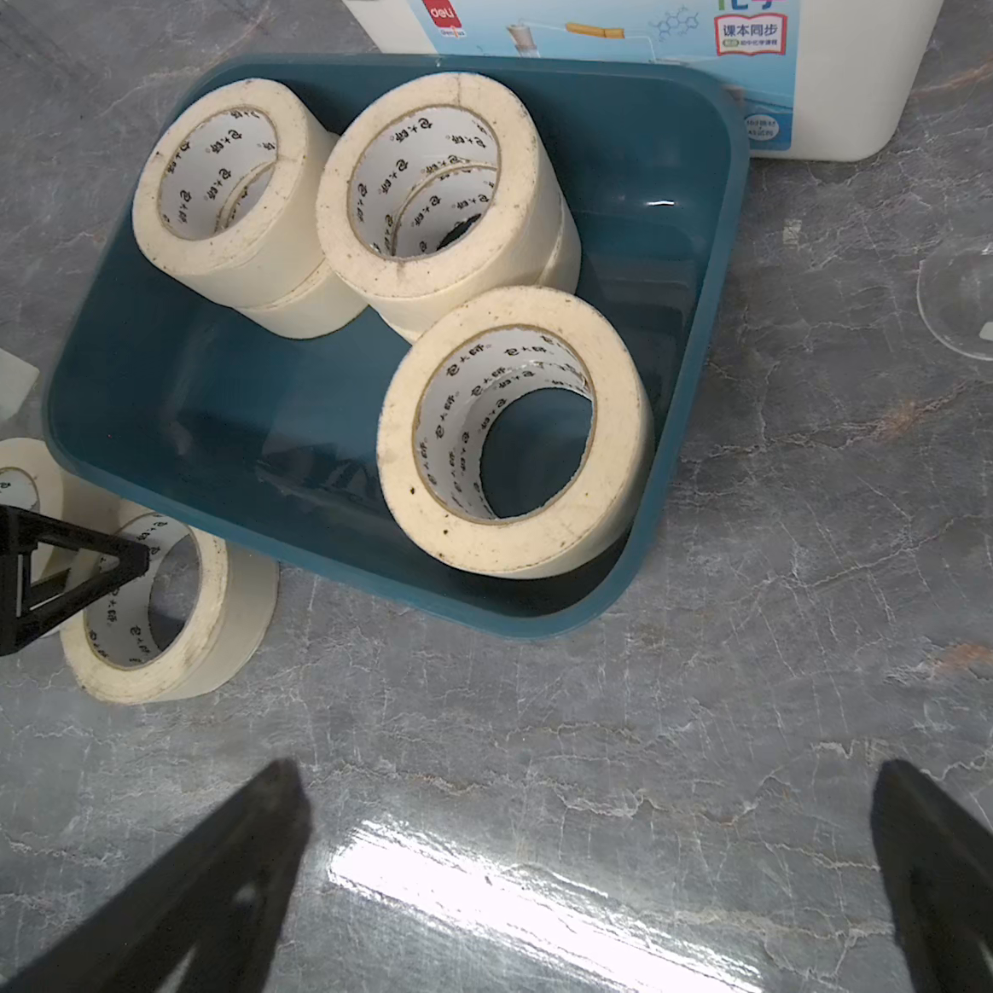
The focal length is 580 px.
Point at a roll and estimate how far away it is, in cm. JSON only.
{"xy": [522, 340], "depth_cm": 25.5}
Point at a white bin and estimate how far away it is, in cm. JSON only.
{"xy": [812, 42], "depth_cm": 23.5}
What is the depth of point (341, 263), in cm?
27.7
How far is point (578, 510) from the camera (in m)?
0.217
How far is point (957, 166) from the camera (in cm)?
28.8
